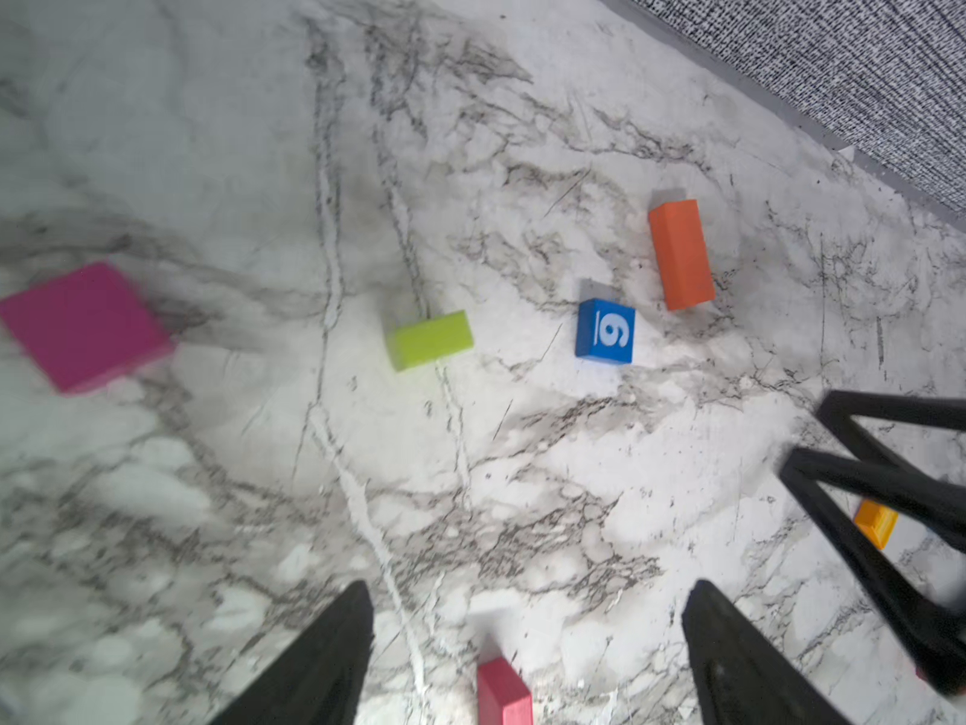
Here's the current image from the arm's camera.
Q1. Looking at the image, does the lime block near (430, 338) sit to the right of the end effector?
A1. No.

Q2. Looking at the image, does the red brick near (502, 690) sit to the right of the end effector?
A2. No.

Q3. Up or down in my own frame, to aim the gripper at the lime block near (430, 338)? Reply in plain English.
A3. For pointing at the lime block near (430, 338), the required vertical shift in the end effector's frame is up.

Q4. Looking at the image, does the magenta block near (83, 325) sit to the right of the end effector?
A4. No.

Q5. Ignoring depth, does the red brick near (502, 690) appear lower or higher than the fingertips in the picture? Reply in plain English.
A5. The red brick near (502, 690) is lower in the picture.

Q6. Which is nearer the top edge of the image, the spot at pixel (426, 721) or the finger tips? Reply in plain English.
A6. The finger tips are nearer the top of the image than the spot at pixel (426, 721).

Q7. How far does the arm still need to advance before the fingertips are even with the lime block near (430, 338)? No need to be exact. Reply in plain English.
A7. Depth-wise, along the approach, the lime block near (430, 338) lies in front of the fingers by 9 centimetres.

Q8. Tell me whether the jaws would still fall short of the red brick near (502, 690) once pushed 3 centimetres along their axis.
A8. Yes.

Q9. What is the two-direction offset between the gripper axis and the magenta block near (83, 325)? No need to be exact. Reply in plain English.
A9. The sideways and vertical offset from the gripper's axis to the magenta block near (83, 325) is 14 centimetres to the left and 4 centimetres up.

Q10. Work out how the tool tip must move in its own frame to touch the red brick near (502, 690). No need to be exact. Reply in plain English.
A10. The hand-frame displacement from the fingertips to the red brick near (502, 690) is 1 centimetre to the left, 11 centimetres down and 4 centimetres forward.

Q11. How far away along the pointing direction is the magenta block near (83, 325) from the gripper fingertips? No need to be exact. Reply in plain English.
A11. In the gripper's forward direction, the gap from the tips to the magenta block near (83, 325) measures 6 centimetres.

